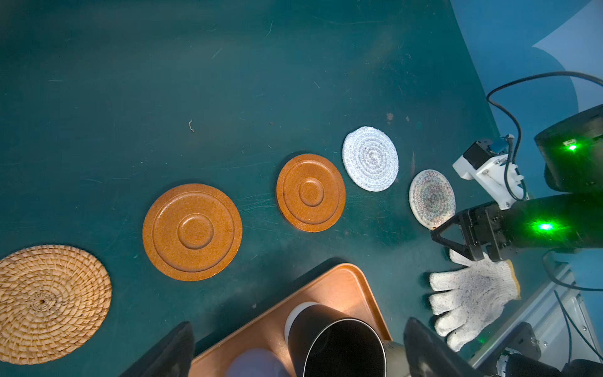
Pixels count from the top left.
<question>Which is nearer the gripper: the wooden coaster at (193,226), or the rattan coaster at (55,283)? Answer in JSON.</question>
<answer>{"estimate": "wooden coaster"}</answer>
<question>How far ahead of the fingertips is the black cup, measured along the gripper's pointing direction? Measure in millimetres. Answer in JSON.</question>
<answer>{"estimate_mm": 106}</answer>
<question>In the image, to point at the black cup, up or down for the end effector? Answer in JSON.</question>
<answer>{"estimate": "down"}</answer>
<question>How much lateral travel brings the tool tip in line with the black cup? Measure in millimetres. Answer in JSON. Positive means right.</question>
<answer>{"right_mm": 51}</answer>
